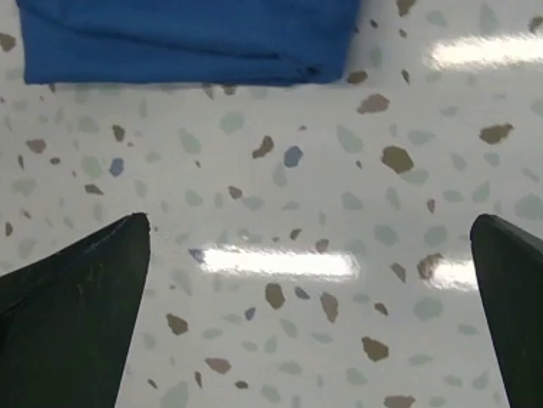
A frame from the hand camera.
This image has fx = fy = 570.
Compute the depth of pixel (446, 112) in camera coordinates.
~33.4 cm
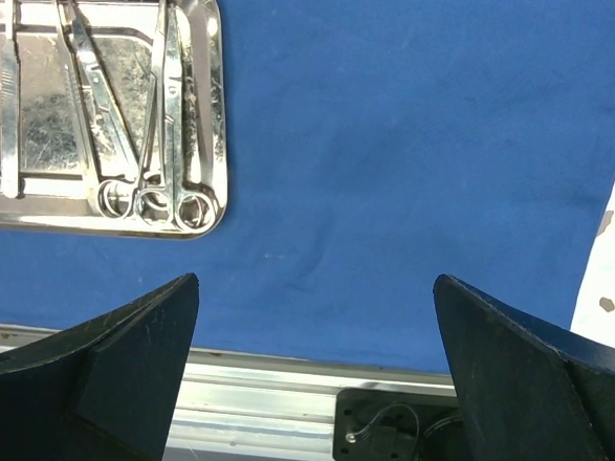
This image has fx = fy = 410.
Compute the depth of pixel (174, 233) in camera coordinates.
~28.2 cm
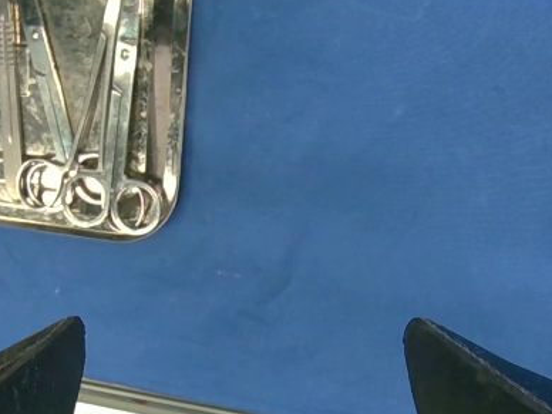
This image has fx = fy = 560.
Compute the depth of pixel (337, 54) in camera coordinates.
~27.1 cm
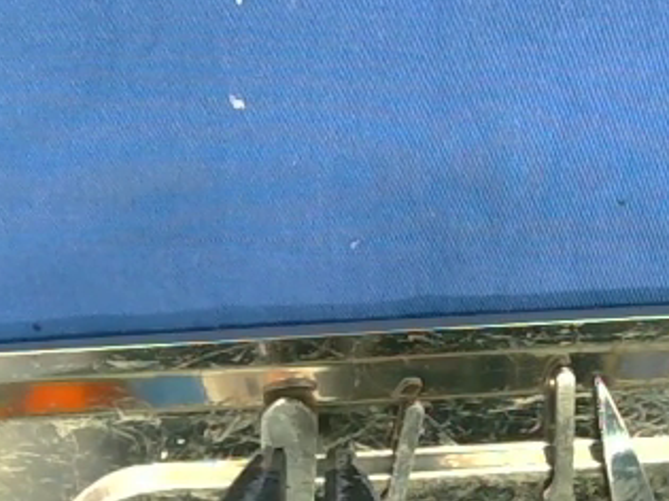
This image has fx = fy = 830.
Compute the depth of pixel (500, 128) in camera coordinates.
~13.7 cm
